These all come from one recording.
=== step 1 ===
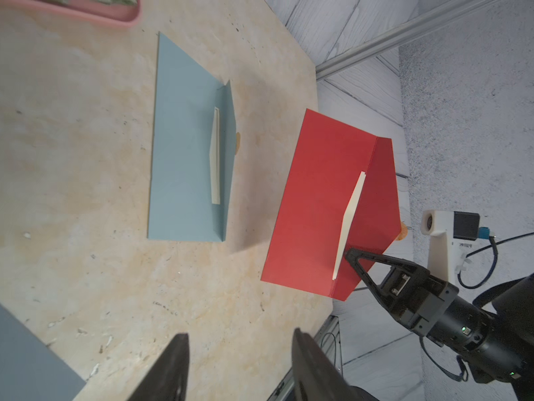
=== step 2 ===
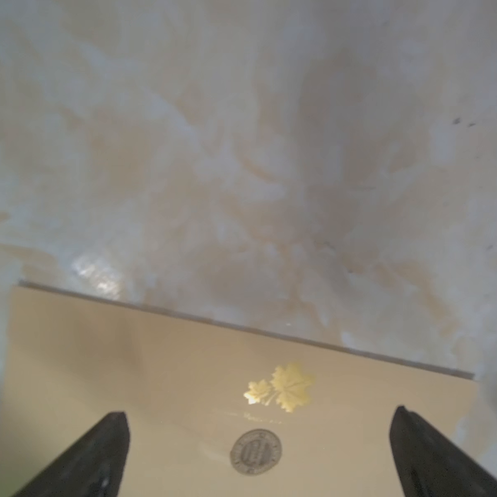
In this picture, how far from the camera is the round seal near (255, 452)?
13.6 centimetres
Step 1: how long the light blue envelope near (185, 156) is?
21.9 centimetres
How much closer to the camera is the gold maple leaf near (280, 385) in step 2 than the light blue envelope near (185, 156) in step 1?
14.2 centimetres
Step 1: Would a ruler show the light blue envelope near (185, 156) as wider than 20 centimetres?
no
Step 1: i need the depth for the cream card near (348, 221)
29.1 centimetres
